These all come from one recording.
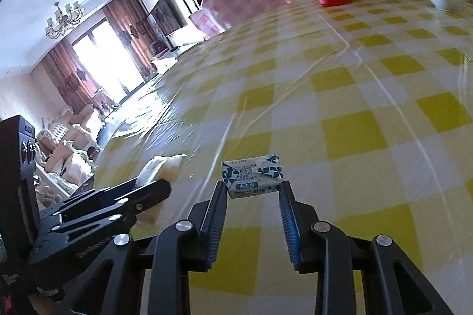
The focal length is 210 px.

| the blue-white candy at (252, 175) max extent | 3.6 centimeters. |
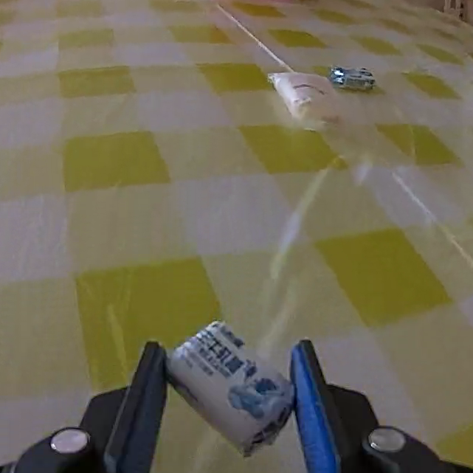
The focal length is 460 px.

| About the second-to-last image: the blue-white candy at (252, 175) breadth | 2.3 centimeters. |
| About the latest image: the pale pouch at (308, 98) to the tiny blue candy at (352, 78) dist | 9.5 centimeters. |
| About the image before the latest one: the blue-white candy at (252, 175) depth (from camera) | 12.3 centimeters. |
